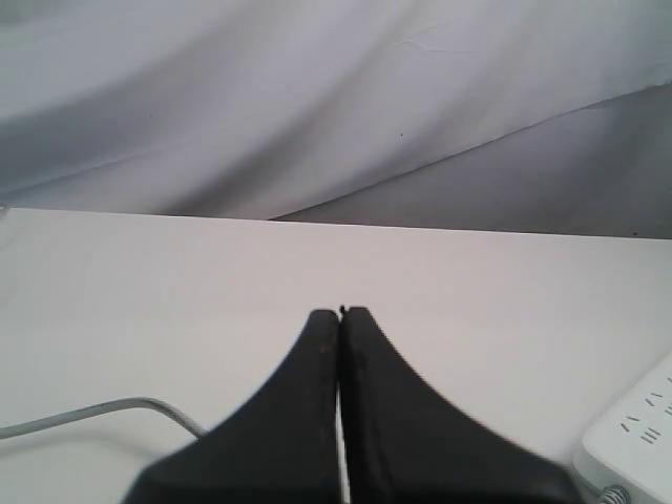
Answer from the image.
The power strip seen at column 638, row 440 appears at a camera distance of 35 cm.
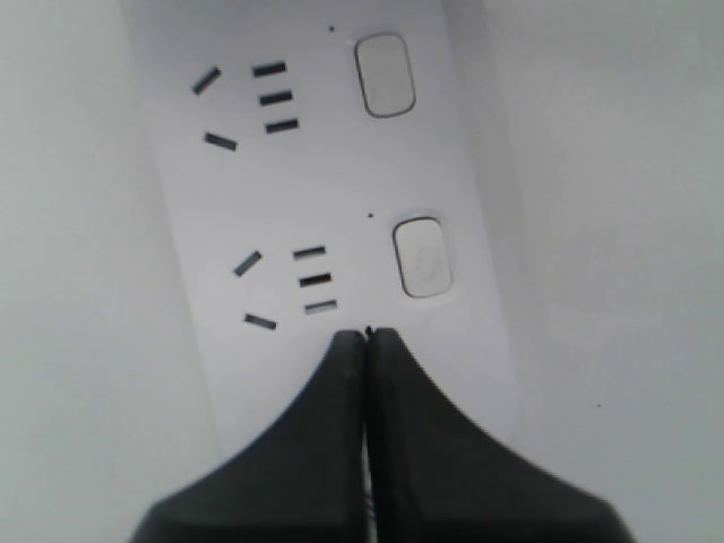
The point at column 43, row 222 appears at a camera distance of 15 cm.
